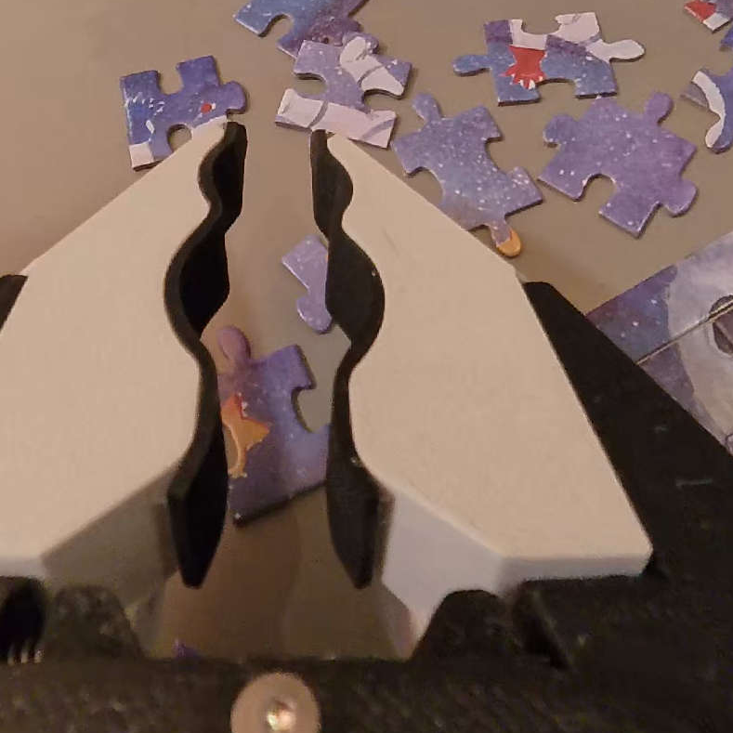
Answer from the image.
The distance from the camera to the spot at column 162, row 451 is 7 centimeters.
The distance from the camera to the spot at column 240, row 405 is 17 centimeters.
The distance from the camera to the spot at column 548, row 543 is 7 centimeters.
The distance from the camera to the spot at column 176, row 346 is 8 centimeters.
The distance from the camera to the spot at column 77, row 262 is 9 centimeters.
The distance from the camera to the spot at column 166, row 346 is 8 centimeters.
